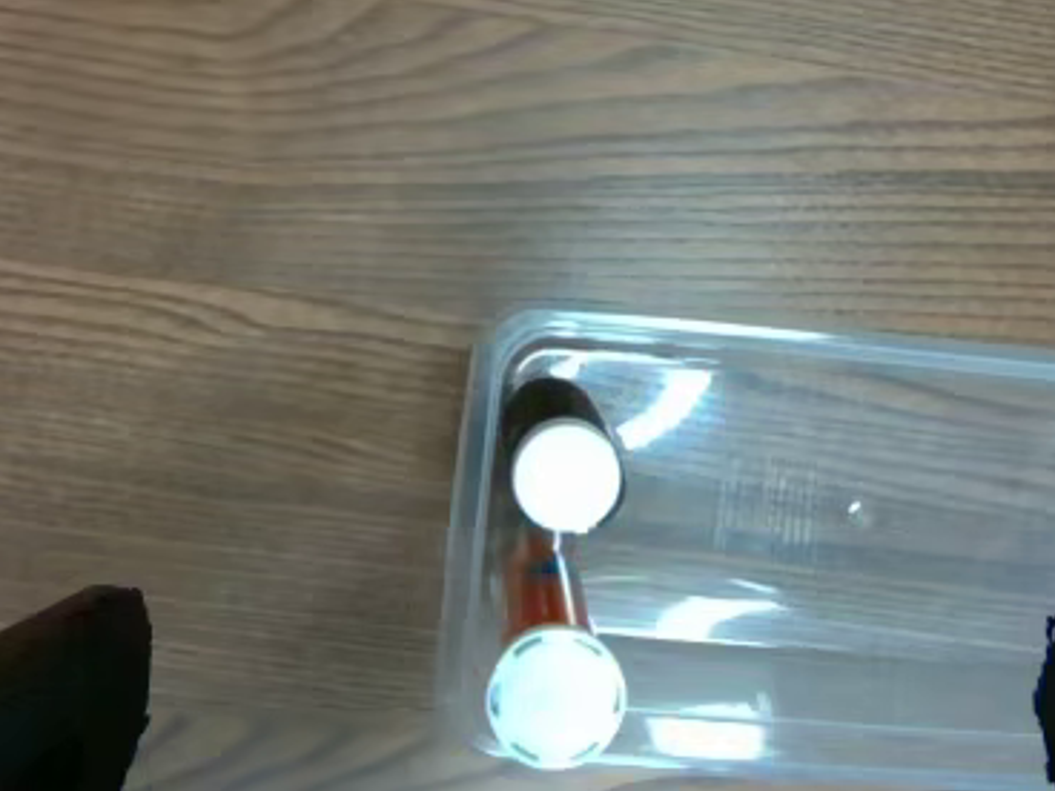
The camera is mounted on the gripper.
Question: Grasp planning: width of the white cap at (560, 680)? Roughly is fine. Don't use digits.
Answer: twenty-seven millimetres

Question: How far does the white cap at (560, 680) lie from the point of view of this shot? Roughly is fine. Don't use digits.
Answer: one hundred eighty millimetres

